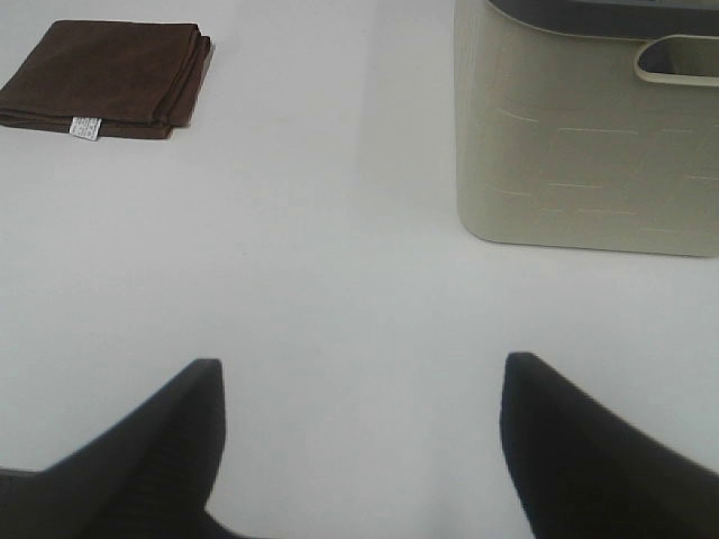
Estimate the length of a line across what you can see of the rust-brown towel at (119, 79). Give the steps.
Real size ≈ 17.4 cm
Edges: (13, 76), (199, 82)
Apparent size = √((199 − 13)² + (82 − 76)²) = 186 px
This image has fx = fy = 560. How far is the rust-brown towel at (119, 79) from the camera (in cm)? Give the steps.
Depth = focal length × real size / apparent size = 560 × 17.4 / 186 = 52.4 cm
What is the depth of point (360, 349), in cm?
39.2
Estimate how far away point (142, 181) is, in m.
0.488
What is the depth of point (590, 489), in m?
0.082
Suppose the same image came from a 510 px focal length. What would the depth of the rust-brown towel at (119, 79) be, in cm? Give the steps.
Depth = focal length × real size / apparent size = 510 × 17.4 / 186 = 47.7 cm
